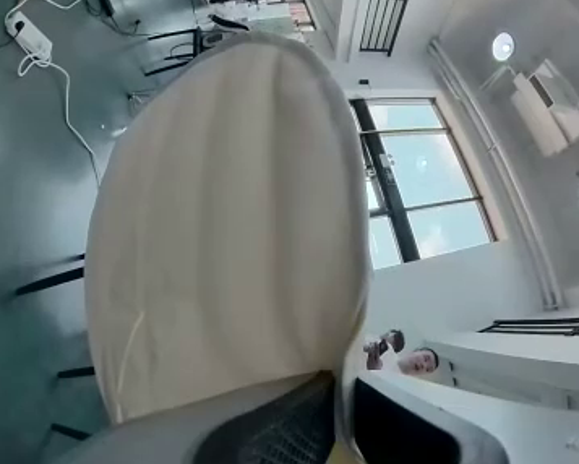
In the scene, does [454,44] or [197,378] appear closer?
[197,378]

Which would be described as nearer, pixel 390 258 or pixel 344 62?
pixel 390 258

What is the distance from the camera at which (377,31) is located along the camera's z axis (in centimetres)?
396.1

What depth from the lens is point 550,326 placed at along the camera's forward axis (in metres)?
1.933

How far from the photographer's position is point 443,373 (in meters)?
2.583

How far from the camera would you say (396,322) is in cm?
292.7

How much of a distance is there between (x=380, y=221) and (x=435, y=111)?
2940 mm

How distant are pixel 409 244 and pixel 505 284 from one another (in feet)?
5.782

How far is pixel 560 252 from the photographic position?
2.575 metres

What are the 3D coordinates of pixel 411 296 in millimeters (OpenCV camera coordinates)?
(1663, 881, 3023)

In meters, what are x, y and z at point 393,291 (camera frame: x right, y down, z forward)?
(1.401, 0.805, 3.062)

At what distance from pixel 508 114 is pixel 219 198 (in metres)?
5.565

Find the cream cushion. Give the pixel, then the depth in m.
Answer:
(223, 234), 0.127 m

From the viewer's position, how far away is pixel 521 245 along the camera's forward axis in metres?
3.053

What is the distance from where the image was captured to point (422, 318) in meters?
2.910

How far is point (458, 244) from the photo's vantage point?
137.92 inches

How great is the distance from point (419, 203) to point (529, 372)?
303.7cm

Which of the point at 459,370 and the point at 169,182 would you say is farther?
the point at 459,370
